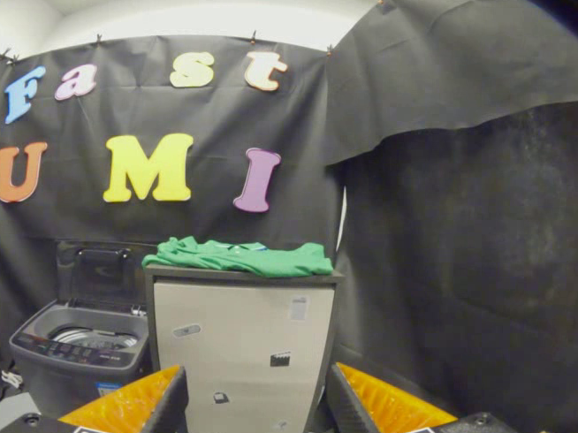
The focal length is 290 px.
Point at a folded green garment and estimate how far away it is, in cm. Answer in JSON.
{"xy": [239, 257], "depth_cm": 54.5}
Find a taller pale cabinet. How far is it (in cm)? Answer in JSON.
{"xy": [242, 379], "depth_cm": 57.9}
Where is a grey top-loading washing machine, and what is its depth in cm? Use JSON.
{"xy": [80, 353], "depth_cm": 57.0}
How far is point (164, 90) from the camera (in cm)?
96.5
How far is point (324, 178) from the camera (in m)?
1.114
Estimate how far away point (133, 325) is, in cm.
78.3
